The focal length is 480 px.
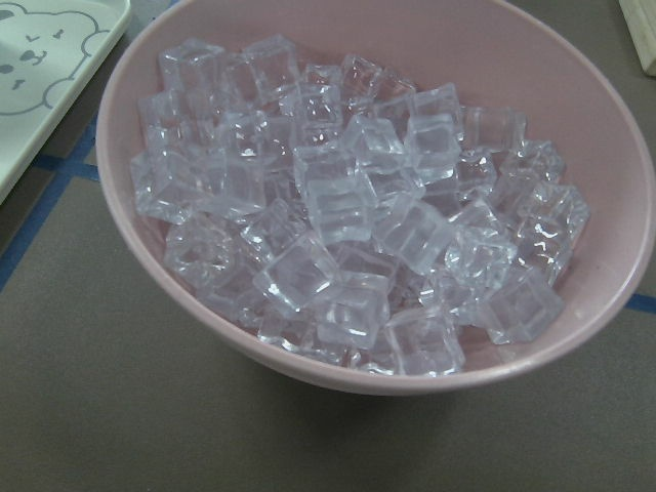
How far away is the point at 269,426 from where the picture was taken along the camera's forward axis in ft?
0.68

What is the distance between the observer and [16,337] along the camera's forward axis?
0.705 ft

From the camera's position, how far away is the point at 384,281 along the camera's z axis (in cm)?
18.3

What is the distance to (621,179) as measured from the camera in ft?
0.62

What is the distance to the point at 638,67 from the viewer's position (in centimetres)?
36.8

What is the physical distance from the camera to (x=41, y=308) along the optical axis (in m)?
0.22

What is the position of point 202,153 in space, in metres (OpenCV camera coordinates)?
(-0.050, -0.038, 0.191)

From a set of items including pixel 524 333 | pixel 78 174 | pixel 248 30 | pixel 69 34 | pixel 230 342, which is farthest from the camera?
pixel 69 34

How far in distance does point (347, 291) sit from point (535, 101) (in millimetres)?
135

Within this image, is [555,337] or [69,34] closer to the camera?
[555,337]

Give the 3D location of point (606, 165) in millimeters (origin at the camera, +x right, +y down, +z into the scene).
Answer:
(115, -34, 197)

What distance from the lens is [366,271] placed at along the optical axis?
0.19 metres

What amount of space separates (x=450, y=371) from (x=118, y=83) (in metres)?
0.16

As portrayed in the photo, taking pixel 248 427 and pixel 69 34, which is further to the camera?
pixel 69 34

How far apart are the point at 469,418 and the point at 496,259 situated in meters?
0.08

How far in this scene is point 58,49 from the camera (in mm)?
312

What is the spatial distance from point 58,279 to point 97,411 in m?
0.07

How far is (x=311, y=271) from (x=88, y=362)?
11.5 centimetres

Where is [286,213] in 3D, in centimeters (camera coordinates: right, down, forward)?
(-1.7, -1.4, 19.4)

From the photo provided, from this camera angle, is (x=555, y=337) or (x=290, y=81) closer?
(x=555, y=337)

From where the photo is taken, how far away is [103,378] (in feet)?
0.69

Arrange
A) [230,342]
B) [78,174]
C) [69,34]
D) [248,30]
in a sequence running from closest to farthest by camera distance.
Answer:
[230,342] → [248,30] → [78,174] → [69,34]
